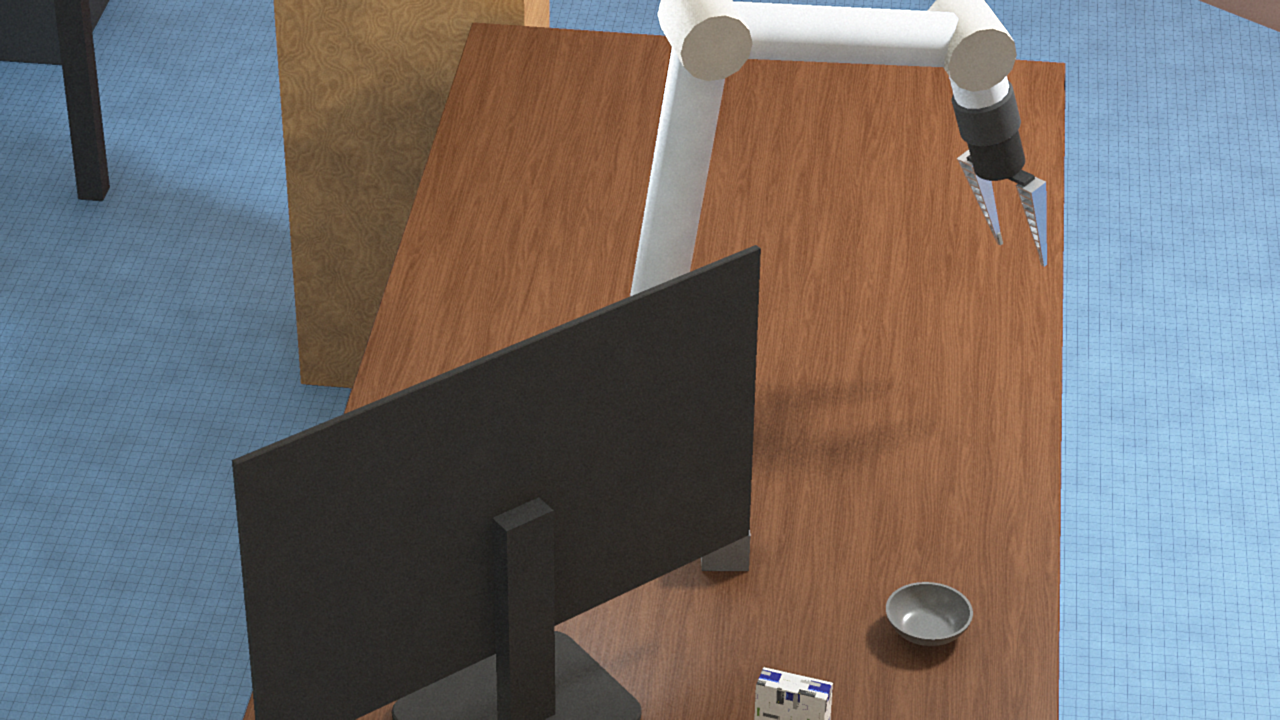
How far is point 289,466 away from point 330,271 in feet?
6.167

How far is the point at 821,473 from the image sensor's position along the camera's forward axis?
135.25 inches

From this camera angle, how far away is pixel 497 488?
2.910 m

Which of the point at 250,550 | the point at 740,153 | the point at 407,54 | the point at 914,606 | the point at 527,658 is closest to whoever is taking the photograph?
the point at 250,550

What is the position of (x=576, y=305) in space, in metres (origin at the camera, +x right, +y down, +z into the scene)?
(-0.078, -0.067, 3.699)

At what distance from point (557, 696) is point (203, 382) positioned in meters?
1.748

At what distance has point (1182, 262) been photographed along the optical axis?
5.022m

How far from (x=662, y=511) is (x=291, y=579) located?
0.448 meters

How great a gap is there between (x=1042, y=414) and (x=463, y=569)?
88.6 centimetres

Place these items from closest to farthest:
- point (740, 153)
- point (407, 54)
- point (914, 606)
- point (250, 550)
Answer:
point (250, 550) → point (914, 606) → point (740, 153) → point (407, 54)

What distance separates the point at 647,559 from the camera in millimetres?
3102

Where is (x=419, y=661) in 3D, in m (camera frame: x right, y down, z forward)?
(-0.217, 0.297, 2.966)

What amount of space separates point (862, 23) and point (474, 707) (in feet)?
2.734

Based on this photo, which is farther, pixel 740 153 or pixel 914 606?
pixel 740 153

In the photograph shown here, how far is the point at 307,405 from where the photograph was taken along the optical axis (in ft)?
15.358

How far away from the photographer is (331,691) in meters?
2.910

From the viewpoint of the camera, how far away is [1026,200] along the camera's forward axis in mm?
3384

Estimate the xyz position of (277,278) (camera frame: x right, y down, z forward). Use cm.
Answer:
(-59.8, -13.4, 496.0)

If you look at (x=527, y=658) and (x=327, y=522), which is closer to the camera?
(x=327, y=522)

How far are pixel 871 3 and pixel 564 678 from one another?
281.7 centimetres

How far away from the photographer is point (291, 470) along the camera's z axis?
272.9 cm

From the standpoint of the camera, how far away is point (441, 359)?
3606 millimetres
